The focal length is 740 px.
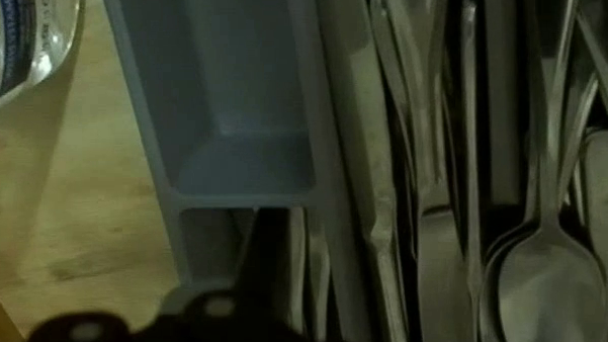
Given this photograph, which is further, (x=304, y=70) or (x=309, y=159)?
(x=309, y=159)

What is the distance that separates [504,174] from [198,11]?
0.445 feet

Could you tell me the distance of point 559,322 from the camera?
29.6 cm

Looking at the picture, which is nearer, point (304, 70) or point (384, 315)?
point (304, 70)

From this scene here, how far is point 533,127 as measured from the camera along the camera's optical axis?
0.269 metres

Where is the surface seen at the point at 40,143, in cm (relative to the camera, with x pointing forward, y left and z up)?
(35.2, 12.1, 1.3)

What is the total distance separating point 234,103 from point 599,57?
14.6 centimetres

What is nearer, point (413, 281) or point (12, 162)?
point (413, 281)

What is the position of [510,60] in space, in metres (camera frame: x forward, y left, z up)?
(0.243, -0.069, 0.037)

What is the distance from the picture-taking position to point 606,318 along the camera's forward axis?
296 millimetres

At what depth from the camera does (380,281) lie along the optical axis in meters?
0.305

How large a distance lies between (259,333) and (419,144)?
167mm

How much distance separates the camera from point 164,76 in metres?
0.286

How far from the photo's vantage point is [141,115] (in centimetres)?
27.9

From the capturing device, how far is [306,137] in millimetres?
309

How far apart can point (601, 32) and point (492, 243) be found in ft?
0.303

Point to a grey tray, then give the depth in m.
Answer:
(239, 32), 0.298 m

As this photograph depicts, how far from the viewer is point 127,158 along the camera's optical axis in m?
0.343
